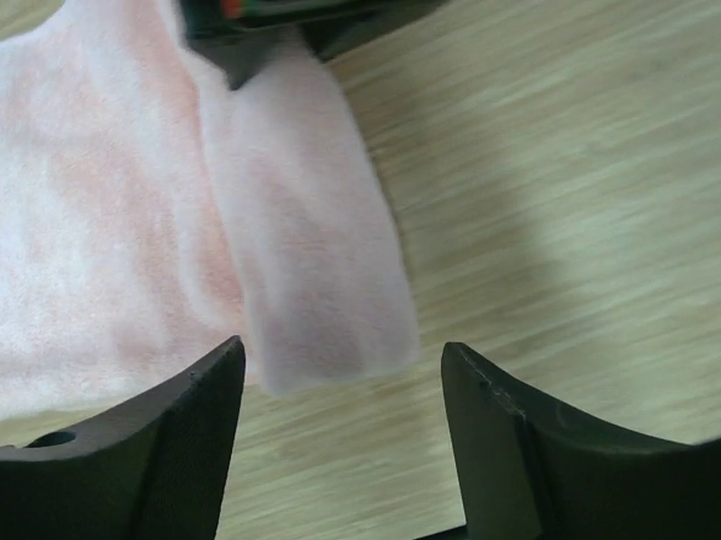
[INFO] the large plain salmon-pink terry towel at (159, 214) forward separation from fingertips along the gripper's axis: 3.3 in
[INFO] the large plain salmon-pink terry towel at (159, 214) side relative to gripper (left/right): Left
